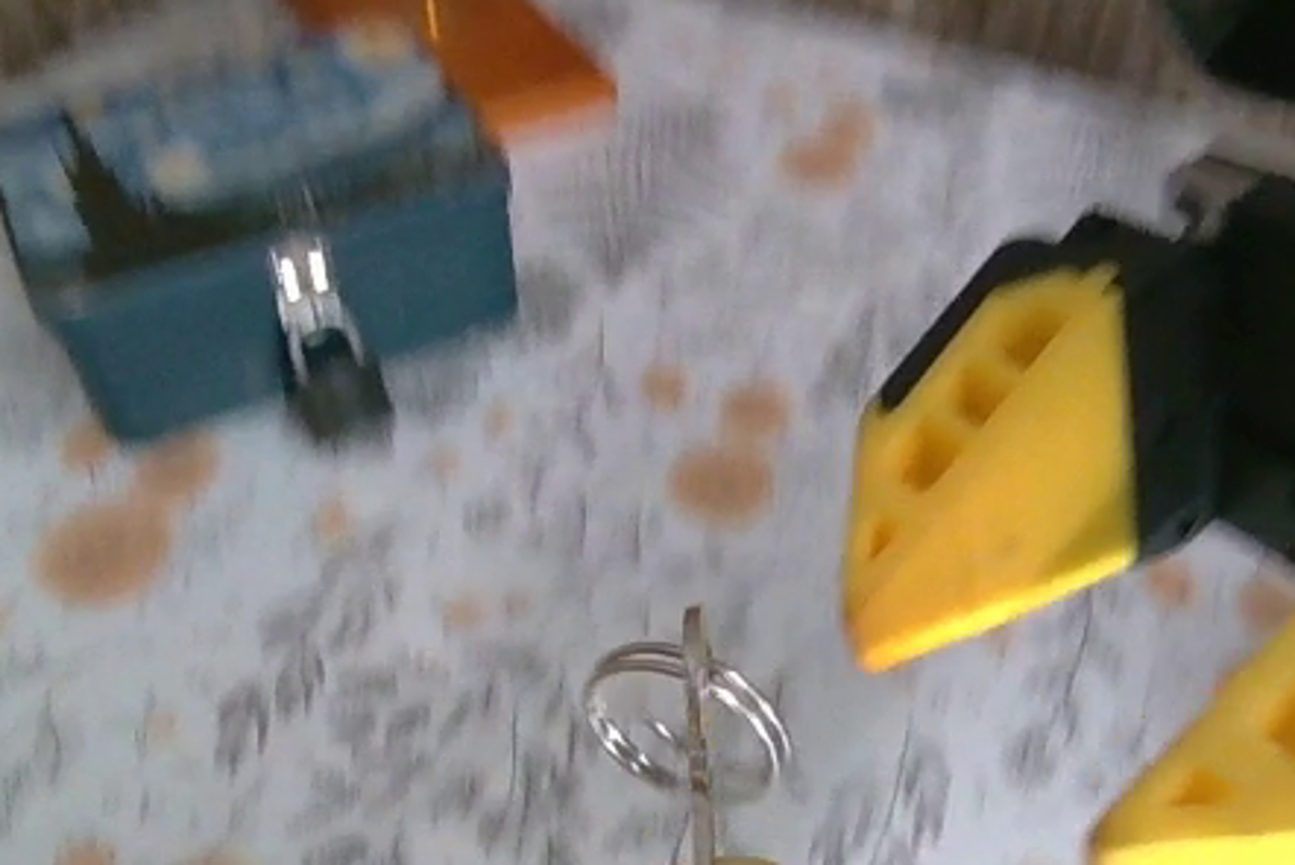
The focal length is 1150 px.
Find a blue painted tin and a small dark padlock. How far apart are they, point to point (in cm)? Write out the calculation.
Blue painted tin: pixel (153, 197), depth ~ 40.9 cm
Small dark padlock: pixel (335, 376), depth ~ 42.0 cm
Gap in the image plane ~ 8.9 cm
Depth gap = 42.0 - 40.9 = 1.1 cm
Total distance = sqrt(gap in the image plane**2 + depth gap**2) = sqrt(8.9**2 + 1.1**2) = 9.0 cm
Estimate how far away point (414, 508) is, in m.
0.416
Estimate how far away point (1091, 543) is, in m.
0.190
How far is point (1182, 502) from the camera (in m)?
0.200
